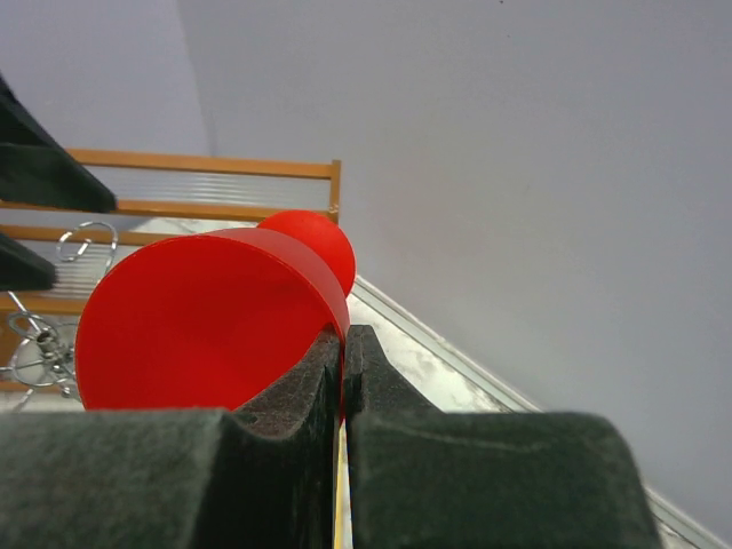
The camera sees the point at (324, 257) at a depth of 11.2 in.
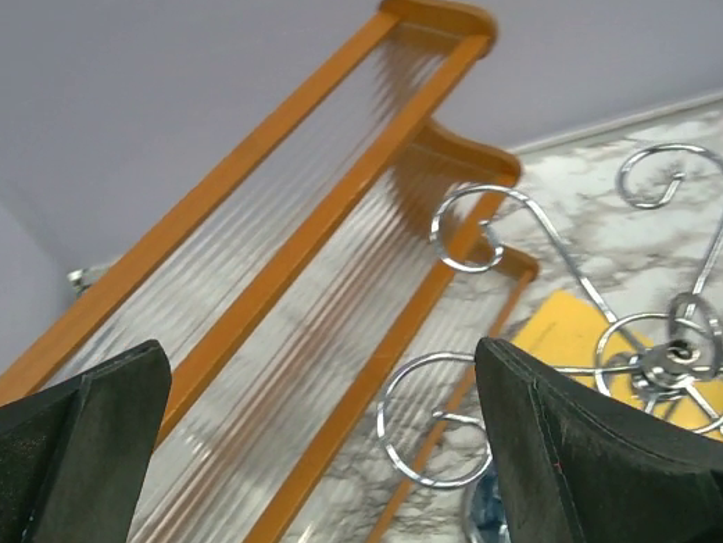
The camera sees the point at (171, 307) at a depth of 12.7 in.
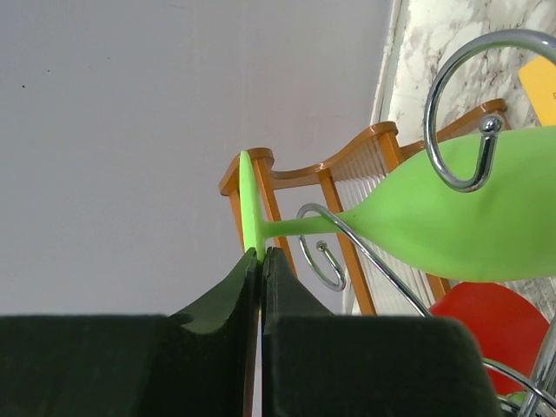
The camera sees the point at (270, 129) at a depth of 20.6 in.
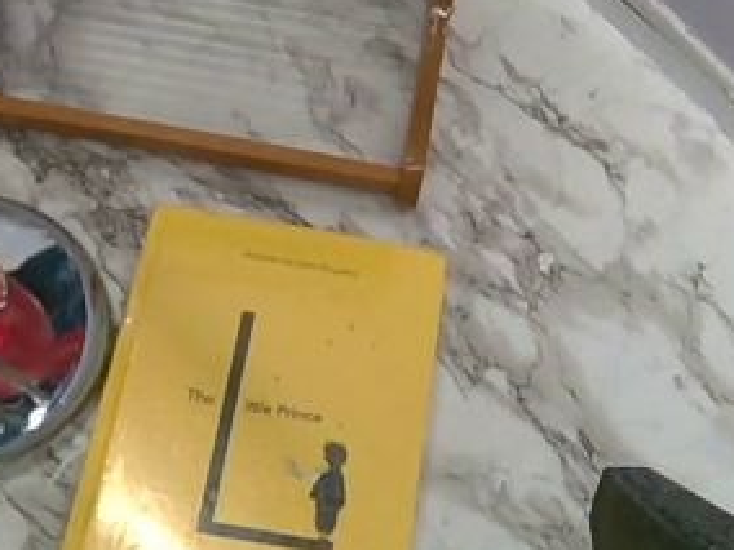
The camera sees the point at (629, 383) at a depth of 19.9 in.
